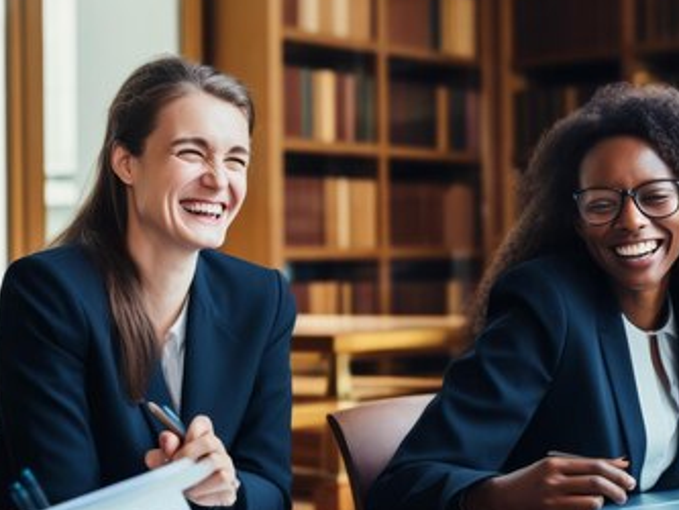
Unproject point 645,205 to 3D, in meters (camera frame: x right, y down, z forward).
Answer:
(0.47, -0.08, 2.14)

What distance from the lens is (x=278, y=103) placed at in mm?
5078

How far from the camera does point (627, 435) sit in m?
2.05

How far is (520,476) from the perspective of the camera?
5.60 feet

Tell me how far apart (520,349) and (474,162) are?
4.00m

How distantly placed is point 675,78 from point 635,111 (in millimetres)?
3514

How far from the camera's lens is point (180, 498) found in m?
1.17

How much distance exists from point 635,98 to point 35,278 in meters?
0.99

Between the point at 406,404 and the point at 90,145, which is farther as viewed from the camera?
the point at 90,145

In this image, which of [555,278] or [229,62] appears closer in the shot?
[555,278]

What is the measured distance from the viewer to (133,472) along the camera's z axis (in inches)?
77.5

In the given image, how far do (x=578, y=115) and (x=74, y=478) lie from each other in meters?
0.99

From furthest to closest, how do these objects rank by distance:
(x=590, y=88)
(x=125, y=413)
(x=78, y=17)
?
1. (x=590, y=88)
2. (x=78, y=17)
3. (x=125, y=413)

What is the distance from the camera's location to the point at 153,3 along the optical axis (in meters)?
4.90

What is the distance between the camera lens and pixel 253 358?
210 cm

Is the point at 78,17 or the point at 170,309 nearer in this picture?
the point at 170,309

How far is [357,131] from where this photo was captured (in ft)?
17.9

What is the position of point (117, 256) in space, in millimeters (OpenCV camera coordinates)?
(-344, 2, 2103)

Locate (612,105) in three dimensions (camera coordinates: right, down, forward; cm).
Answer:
(44, -24, 223)

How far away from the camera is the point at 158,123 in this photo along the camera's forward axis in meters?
2.12

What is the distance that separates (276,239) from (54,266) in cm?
305

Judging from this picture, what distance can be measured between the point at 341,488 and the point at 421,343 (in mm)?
535

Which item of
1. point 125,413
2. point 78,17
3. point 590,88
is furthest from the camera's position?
point 590,88
